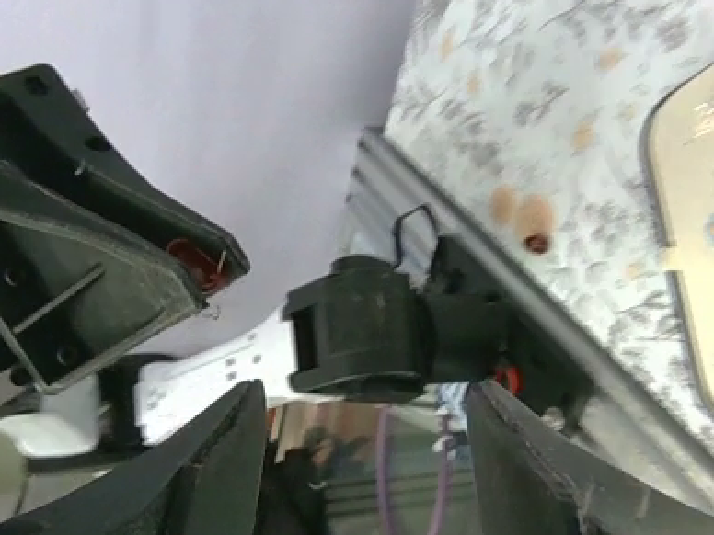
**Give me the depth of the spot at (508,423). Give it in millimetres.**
115

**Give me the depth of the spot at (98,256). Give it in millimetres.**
205

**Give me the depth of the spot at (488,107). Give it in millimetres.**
536

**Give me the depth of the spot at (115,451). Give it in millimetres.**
473

